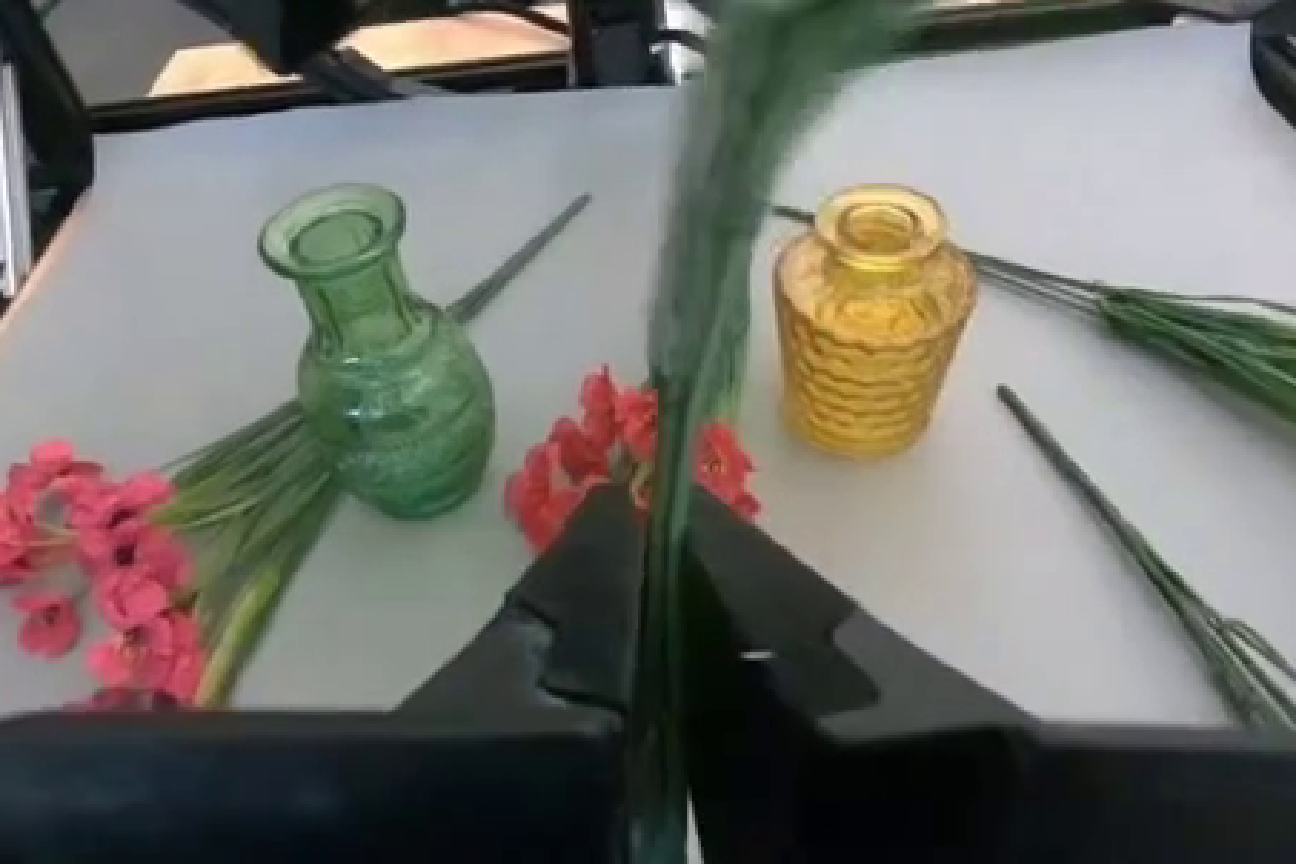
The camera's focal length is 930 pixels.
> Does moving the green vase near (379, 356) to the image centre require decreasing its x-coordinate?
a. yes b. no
b. no
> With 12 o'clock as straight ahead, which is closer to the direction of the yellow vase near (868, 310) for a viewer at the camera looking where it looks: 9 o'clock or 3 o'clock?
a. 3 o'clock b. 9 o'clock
a. 3 o'clock
